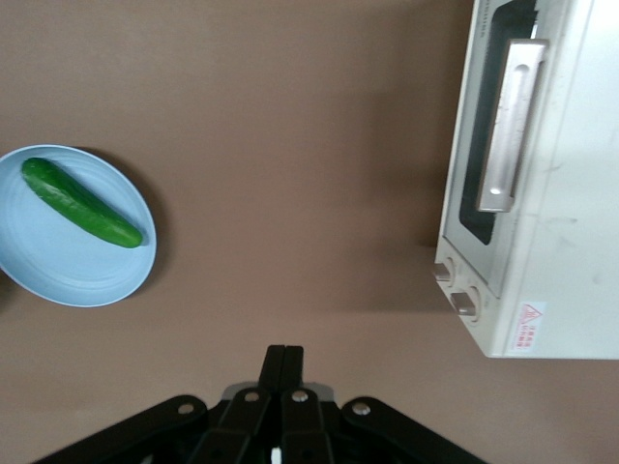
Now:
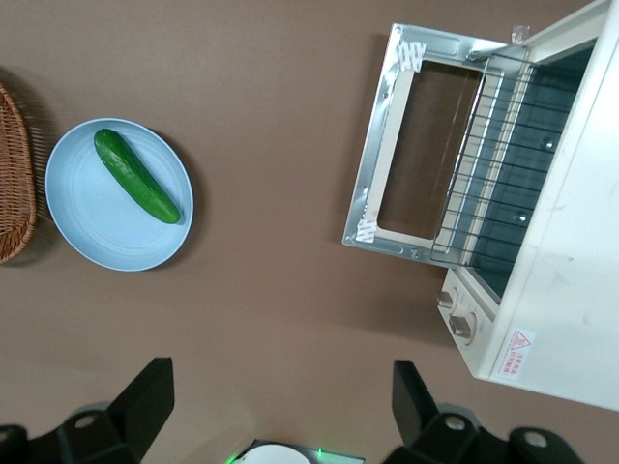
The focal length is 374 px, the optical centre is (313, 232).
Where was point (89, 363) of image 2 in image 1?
[86, 403]
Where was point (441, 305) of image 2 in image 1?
[439, 280]
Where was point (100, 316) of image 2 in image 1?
[84, 355]
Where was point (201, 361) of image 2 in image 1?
[202, 376]
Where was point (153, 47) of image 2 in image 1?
[61, 52]
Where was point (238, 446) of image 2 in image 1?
hidden
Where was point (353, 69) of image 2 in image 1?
[297, 37]
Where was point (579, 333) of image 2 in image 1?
[591, 294]
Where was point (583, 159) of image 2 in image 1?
[577, 107]
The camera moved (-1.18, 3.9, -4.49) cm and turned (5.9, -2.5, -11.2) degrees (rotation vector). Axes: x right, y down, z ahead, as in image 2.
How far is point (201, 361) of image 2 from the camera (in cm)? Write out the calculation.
In image 1: (202, 376)
Lens distortion: small
With the camera's turn undone = (202, 376) rotated by (-5.9, 2.5, 11.2) degrees = (185, 396)
Parallax in y = 396 - 361 = 35 px
Pixels from centre = 396 - 232 = 164 px
Depth = (focal length * move down - pixels from centre * move ahead) / parallax = (374 * 3.9 - 164 * (-4.49)) / 35 = (1458.6 - (-736.36)) / 35 = 2194.96 / 35 = 62.7 cm
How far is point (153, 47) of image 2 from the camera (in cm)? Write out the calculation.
In image 1: (61, 52)
Lens distortion: small
With the camera's turn undone = (61, 52) rotated by (-5.9, 2.5, 11.2) degrees = (128, 61)
Parallax in x = 128 - 153 = -25 px
Pixels from centre = 128 - 313 = -185 px
Depth = (focal length * move right - pixels from centre * move ahead) / parallax = (374 * (-1.18) - (-185) * (-4.49)) / (-25) = (-441.32 - 830.65) / (-25) = -1271.97 / (-25) = 50.9 cm
